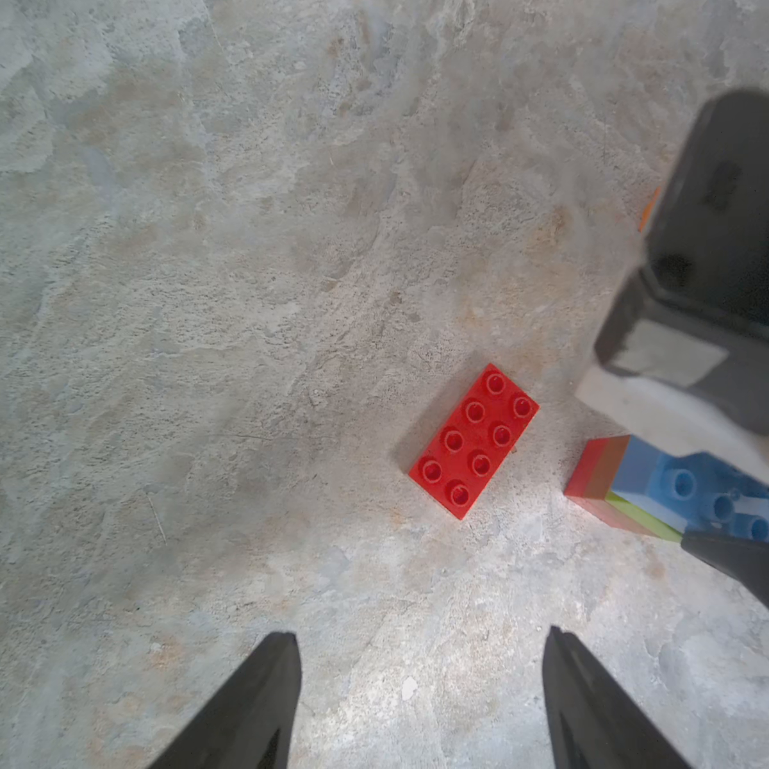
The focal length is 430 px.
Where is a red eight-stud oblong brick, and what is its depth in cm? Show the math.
Pixel: (464, 455)
Opposite edges: (434, 497), (516, 386)
Size in pixels = √((516 - 434)² + (497 - 386)²) = 138 px
Actual size ≈ 6.1 cm
Distance = focal length × actual size / size in pixels = 430 × 6.1 / 138 = 19.0 cm
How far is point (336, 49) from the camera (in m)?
0.23
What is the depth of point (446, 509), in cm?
19.0
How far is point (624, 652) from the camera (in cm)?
21.1
